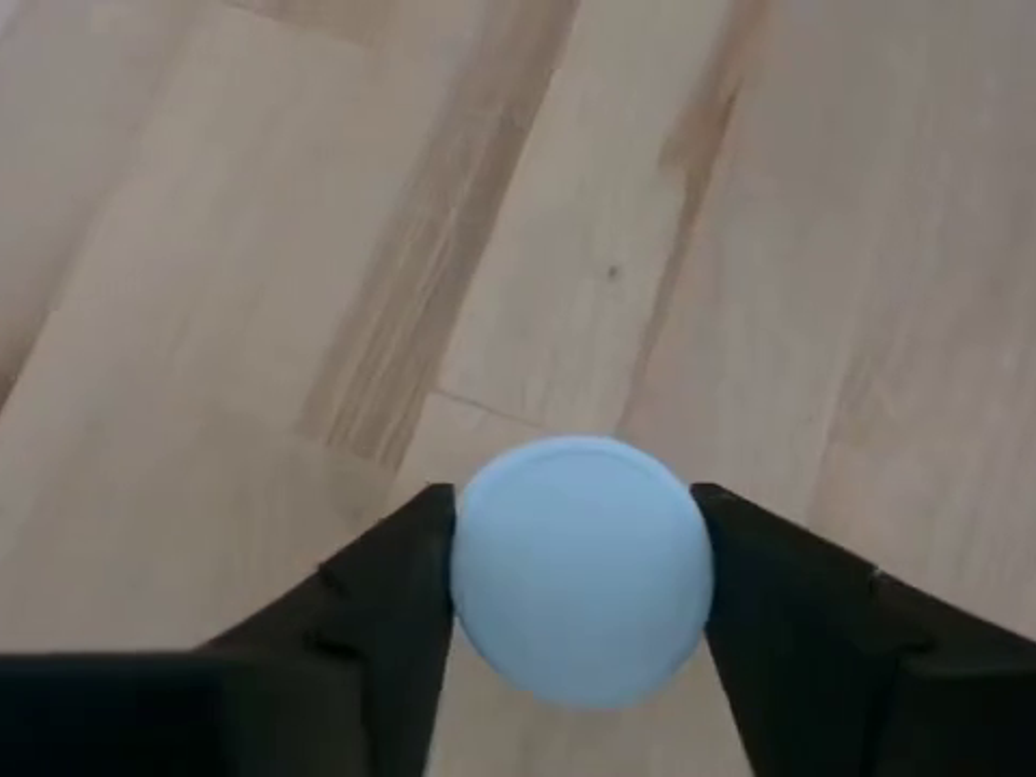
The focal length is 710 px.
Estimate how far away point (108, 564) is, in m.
0.160
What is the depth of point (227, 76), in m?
0.183
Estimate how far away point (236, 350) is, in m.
0.170
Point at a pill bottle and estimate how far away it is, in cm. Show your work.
Pixel: (579, 566)
Opposite edges: (582, 437), (582, 706)
Size in pixels = 706 - 437 = 269 px
True size ≈ 3.5 cm
Depth = focal length · true size / size in pixels = 710 · 3.5 / 269 = 9.2 cm
